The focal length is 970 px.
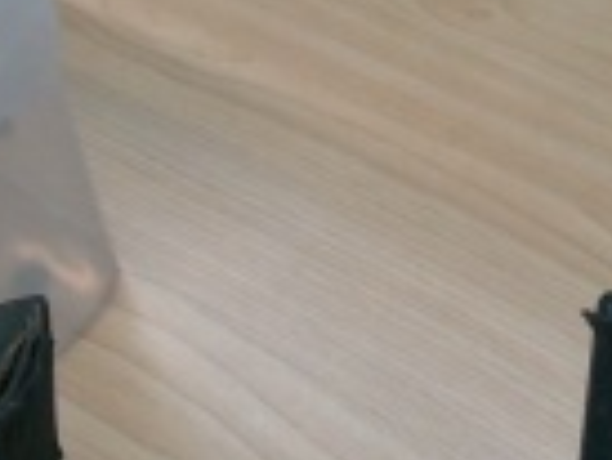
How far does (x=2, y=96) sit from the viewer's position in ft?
0.705

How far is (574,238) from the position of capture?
29.5cm

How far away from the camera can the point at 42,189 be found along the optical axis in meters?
0.242

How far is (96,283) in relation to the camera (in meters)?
0.280

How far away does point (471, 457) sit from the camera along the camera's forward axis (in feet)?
0.823

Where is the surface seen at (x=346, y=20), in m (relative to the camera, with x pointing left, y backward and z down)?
(-0.014, -0.365, -0.077)

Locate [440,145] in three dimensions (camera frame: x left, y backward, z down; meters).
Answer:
(-0.043, -0.322, -0.027)

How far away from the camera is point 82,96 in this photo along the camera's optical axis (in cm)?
34.8

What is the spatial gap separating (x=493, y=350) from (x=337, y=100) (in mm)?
111

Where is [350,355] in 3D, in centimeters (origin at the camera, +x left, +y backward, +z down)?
(-1.2, -27.3, 3.5)

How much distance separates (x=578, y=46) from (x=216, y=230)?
0.474 feet

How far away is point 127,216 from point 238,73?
0.073m

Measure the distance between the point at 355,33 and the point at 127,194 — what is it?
10.6 cm

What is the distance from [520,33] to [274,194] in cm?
11.1

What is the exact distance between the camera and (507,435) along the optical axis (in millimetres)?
255

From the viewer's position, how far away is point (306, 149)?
32.5 cm

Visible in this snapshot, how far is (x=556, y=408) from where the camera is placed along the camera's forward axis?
25.9cm
